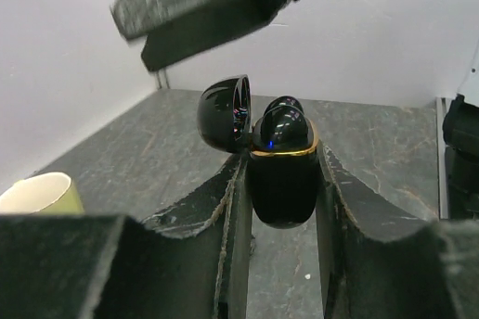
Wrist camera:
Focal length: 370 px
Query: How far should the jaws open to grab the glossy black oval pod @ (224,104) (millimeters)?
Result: Best guess: 16 mm.
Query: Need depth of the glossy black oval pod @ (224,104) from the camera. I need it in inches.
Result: That's 4.3 in.
